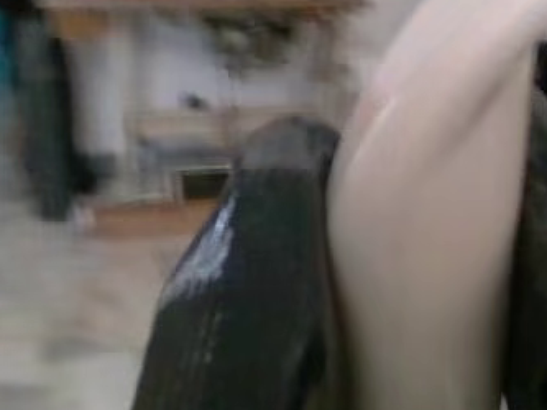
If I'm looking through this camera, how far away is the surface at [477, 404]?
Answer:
7.4 cm
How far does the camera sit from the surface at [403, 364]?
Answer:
7.1 cm
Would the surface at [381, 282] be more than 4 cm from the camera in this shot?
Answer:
yes
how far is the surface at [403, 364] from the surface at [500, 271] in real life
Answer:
1.4 cm
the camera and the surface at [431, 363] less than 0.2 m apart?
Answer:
yes
